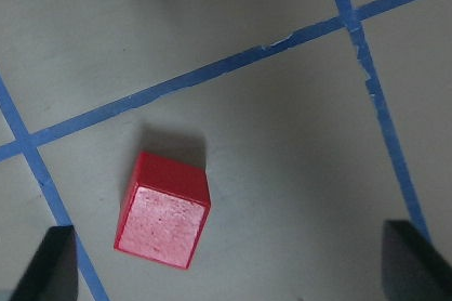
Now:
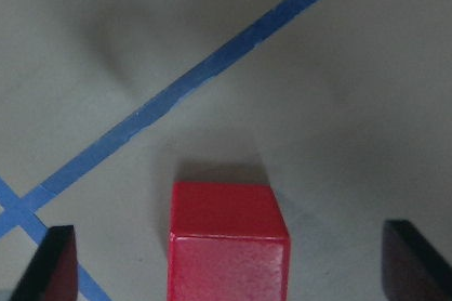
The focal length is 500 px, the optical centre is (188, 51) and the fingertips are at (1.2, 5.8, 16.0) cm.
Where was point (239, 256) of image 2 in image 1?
[175, 207]
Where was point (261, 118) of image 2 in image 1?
[212, 123]
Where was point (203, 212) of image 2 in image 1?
[158, 176]
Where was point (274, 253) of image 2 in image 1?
[198, 211]
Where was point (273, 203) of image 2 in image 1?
[204, 181]
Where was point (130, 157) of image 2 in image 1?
[115, 126]
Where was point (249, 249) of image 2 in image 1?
[183, 205]
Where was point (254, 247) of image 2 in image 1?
[186, 204]
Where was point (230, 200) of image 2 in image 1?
[177, 173]
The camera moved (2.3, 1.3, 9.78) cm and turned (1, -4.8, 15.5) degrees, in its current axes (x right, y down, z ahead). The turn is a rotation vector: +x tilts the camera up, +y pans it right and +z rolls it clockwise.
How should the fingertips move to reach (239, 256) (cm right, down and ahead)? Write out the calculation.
Match in image 1: (175, 207)
Lens distortion: small
With the camera's turn undone = (175, 207) rotated by (-1, 4.8, -15.5) degrees = (260, 209)
Parallax in y = 209 - 256 = -47 px
Pixels from centre = 209 - 51 = 158 px
Depth = (focal length · move down - pixels from centre · move ahead) / parallax = (500 · 1.3 - 158 · 9.78) / (-47) = (650 - 1545.24) / (-47) = -895.24 / (-47) = 19.0 cm
Right of the camera = (x - centre x) · depth / focal length = (239 - 188) · 19.0 / 500 = 1.9 cm
Down from the camera = (y - centre y) · depth / focal length = (256 - 51) · 19.0 / 500 = 7.8 cm
Offset = (right, down, depth) - fingertips = (1.9, 7.8, 19.0) - (1.2, 5.8, 16.0) = (0.7, 2.0, 3.0) cm
If I closed now, would that point be between the fingertips? no
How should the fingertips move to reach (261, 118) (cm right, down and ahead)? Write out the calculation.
Match in image 1: (212, 123)
Lens distortion: small
With the camera's turn undone = (212, 123) rotated by (-1, 4.8, -15.5) degrees = (274, 118)
Parallax in x = 274 - 261 = 13 px
Pixels from centre = 274 - 188 = 86 px
Depth = (focal length · move right - pixels from centre · move ahead) / parallax = (500 · 2.3 - 86 · 9.78) / 13 = (1150 - 841.08) / 13 = 308.92 / 13 = 23.8 cm
Right of the camera = (x - centre x) · depth / focal length = (261 - 188) · 23.8 / 500 = 3.5 cm
Down from the camera = (y - centre y) · depth / focal length = (118 - 51) · 23.8 / 500 = 3.2 cm
Offset = (right, down, depth) - fingertips = (3.5, 3.2, 23.8) - (1.2, 5.8, 16.0) = (2.3, -2.6, 7.8) cm
If I closed now, would that point be between the fingertips? no
